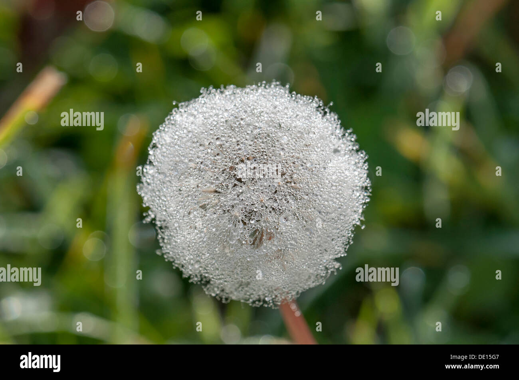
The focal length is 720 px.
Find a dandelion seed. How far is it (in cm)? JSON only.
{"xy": [254, 205], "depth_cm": 12.5}
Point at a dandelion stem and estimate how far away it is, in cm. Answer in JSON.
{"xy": [296, 323], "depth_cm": 15.1}
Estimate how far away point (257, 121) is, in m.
0.130
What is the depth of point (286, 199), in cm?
12.7
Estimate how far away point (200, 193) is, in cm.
12.8
